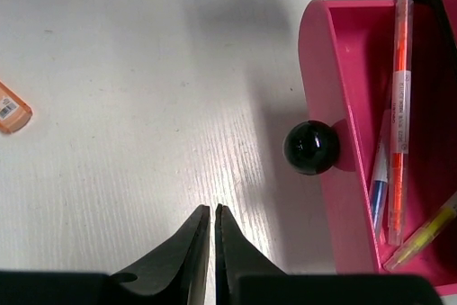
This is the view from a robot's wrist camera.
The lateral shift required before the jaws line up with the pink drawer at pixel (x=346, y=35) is 8.1 centimeters right.
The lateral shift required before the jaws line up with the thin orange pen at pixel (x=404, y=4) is 10.9 centimeters right.
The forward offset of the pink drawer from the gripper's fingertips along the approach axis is 12.8 centimeters.
